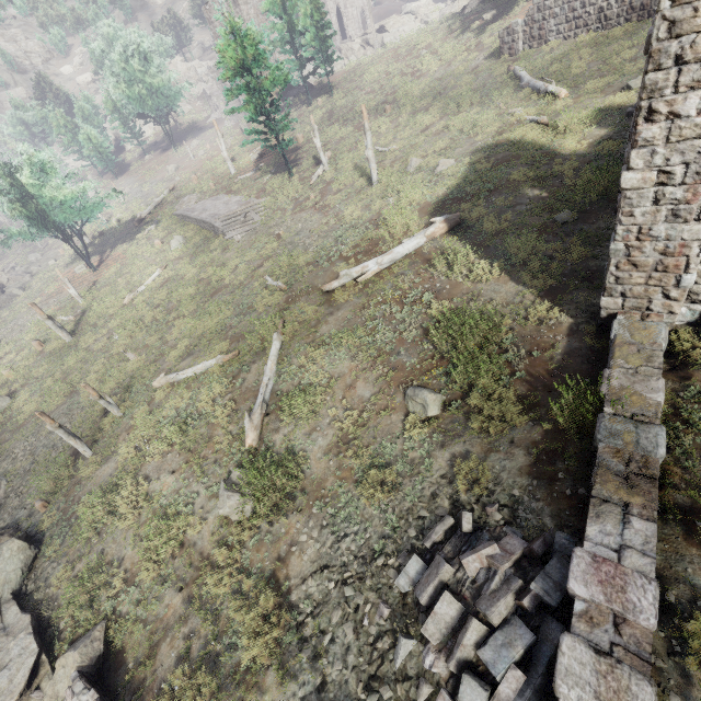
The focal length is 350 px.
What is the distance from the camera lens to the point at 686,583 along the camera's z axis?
4621mm

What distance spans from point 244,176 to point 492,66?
21089 mm

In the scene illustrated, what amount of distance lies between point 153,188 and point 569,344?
164ft

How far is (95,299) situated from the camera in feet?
84.9

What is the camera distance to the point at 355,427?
357 inches

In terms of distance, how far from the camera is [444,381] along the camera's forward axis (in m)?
9.02

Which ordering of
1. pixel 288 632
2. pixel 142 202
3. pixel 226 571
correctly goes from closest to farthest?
pixel 288 632 < pixel 226 571 < pixel 142 202

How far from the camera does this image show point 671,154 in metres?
5.41

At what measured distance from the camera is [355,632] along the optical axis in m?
5.93

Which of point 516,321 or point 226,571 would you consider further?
point 516,321

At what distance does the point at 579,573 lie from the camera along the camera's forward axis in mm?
4590

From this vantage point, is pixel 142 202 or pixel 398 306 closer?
pixel 398 306

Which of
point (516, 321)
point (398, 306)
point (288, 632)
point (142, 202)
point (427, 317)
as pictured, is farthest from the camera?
point (142, 202)

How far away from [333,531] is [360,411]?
9.90ft

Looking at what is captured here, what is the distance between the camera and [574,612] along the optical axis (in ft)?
14.3

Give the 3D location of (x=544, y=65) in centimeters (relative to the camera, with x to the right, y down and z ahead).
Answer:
(1083, -1590, 1953)

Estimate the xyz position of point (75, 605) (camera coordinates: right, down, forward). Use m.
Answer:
(-6.80, 6.28, 8.65)

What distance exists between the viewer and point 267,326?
13.4 metres

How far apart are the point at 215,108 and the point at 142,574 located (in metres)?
75.6

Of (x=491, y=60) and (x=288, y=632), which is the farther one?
(x=491, y=60)

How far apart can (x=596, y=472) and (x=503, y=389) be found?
2.84 meters

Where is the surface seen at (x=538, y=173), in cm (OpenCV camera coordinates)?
(682, -642, 1272)

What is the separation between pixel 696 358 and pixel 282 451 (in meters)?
9.32
